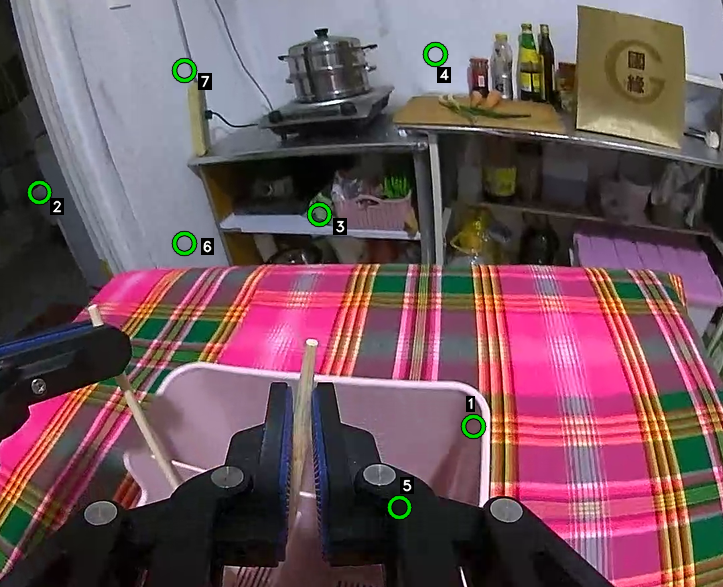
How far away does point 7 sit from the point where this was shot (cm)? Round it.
104 centimetres

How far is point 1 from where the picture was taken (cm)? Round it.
15 centimetres

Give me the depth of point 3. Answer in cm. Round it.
121 centimetres

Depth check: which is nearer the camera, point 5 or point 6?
point 5

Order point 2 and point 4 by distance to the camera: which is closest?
point 4

